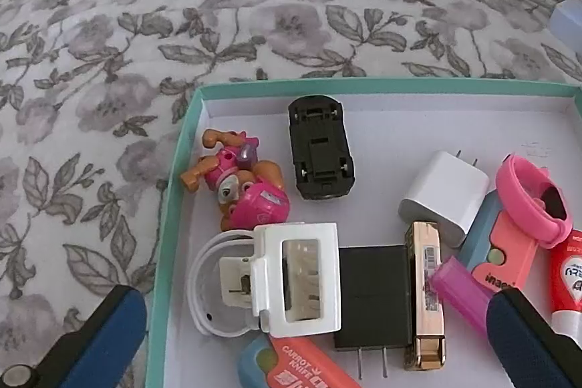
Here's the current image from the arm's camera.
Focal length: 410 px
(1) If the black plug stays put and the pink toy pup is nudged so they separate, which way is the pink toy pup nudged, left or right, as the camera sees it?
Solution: left
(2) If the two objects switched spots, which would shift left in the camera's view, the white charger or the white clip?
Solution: the white charger
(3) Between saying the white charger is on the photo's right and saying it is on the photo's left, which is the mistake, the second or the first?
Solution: the second
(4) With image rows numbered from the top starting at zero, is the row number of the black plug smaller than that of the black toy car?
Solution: no
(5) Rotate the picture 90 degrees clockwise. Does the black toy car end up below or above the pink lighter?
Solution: above
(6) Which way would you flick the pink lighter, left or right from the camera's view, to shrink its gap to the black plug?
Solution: left
